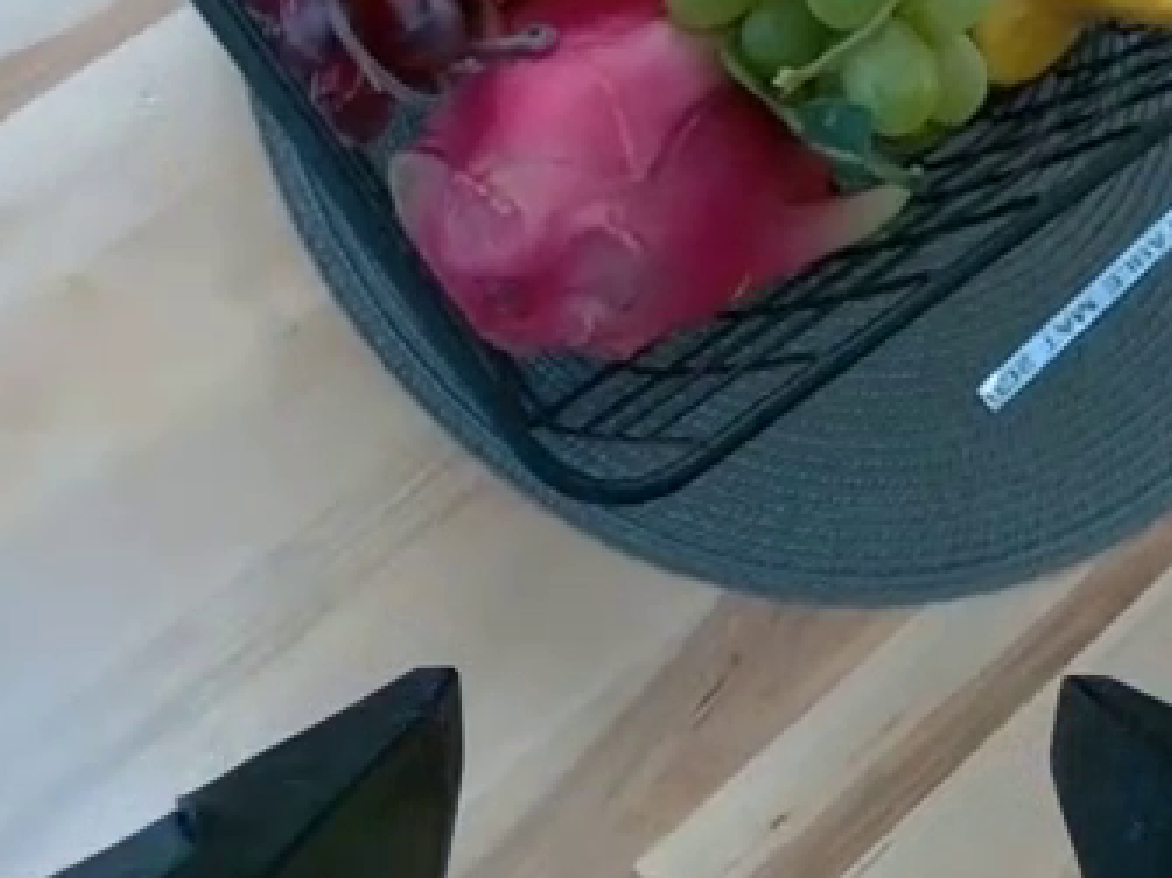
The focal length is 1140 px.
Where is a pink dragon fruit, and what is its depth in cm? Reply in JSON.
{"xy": [606, 187], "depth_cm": 24.5}
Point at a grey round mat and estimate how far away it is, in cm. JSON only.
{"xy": [953, 470], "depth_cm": 35.2}
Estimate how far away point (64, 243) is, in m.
0.306
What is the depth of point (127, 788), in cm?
30.2
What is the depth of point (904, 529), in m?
0.348
